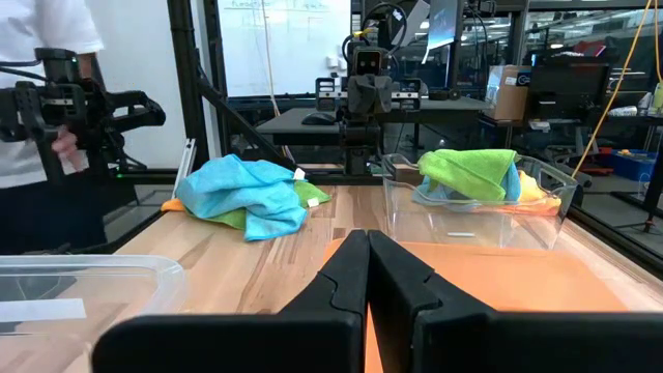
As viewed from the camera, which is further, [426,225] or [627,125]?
[627,125]

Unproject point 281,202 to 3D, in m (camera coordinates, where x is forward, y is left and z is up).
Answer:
(0.558, 0.093, -0.025)

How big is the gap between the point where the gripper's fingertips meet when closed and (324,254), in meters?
0.382

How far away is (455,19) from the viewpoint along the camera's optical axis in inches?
42.82

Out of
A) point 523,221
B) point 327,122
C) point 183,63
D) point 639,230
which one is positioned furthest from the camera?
point 639,230

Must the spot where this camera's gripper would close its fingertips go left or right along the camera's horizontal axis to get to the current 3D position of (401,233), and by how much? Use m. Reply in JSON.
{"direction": "right", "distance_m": 0.083}

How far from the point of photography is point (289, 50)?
3048 mm

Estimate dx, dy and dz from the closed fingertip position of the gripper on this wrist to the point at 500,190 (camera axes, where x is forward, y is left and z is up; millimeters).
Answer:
(311, -194, 15)

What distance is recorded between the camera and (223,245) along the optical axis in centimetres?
50.7

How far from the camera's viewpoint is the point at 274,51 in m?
3.024

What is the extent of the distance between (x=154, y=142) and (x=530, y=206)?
127.52 inches

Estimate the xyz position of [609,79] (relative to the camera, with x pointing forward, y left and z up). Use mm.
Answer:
(2133, -1745, 694)

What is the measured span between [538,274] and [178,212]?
59.1cm

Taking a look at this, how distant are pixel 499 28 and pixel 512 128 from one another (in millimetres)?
1623

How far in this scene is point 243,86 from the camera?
3.076 m

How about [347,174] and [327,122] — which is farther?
[327,122]

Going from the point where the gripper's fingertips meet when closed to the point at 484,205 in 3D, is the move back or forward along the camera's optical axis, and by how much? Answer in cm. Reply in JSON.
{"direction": "forward", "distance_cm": 31.3}

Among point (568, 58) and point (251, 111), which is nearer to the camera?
point (568, 58)

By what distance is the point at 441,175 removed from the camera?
0.455 meters

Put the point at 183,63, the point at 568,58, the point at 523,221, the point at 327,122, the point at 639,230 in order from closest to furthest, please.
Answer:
the point at 523,221
the point at 183,63
the point at 327,122
the point at 568,58
the point at 639,230

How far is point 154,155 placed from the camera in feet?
10.018

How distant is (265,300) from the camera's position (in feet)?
1.252

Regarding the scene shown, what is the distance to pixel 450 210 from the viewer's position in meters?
0.450

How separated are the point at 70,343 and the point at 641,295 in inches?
24.08

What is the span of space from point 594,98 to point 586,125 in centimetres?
17.8

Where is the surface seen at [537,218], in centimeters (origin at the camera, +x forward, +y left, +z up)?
(43.9, -26.2, -4.0)

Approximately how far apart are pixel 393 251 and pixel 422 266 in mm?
11
